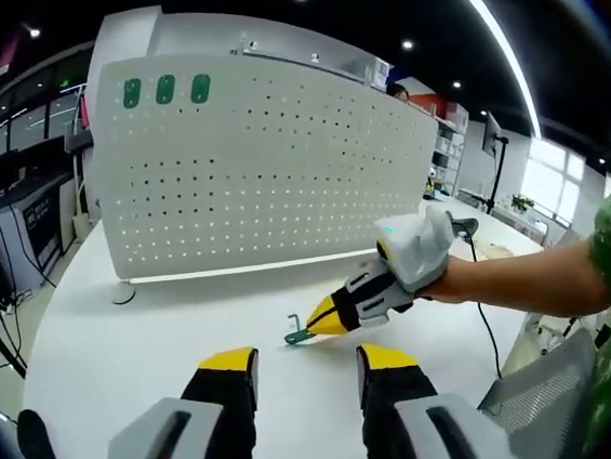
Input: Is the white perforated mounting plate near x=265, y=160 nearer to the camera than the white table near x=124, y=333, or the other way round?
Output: the white table
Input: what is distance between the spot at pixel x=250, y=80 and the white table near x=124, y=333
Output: 408 mm
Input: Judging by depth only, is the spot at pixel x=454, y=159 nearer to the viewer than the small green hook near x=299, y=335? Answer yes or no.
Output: no
